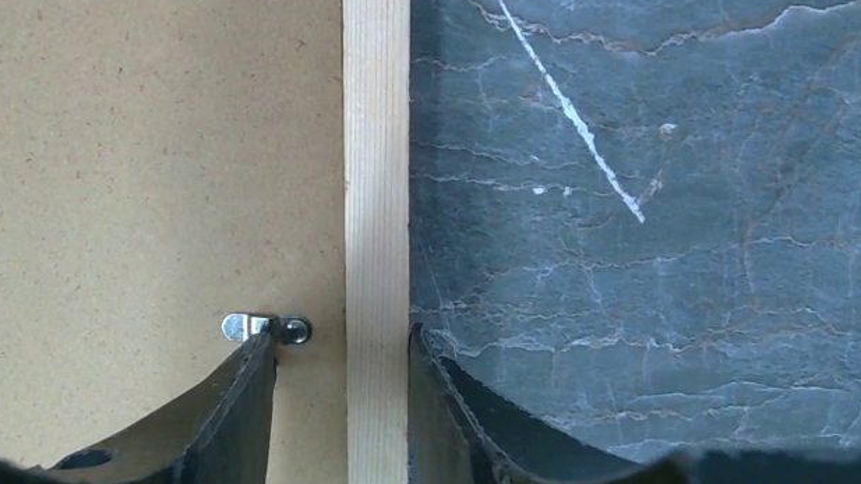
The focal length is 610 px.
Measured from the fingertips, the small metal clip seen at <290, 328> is 2 centimeters away.
